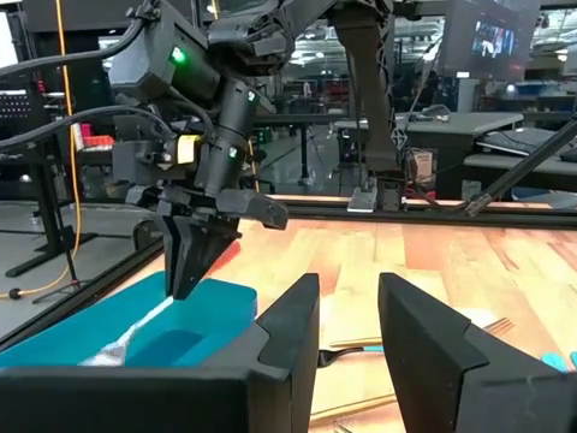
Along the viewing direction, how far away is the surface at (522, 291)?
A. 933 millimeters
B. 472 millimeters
B
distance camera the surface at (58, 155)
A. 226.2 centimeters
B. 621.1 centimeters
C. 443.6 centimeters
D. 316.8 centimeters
A
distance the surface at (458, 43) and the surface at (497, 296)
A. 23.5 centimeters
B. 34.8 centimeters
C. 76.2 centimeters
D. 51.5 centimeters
C
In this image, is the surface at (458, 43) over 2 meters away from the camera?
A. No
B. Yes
A
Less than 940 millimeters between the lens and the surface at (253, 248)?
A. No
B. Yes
B
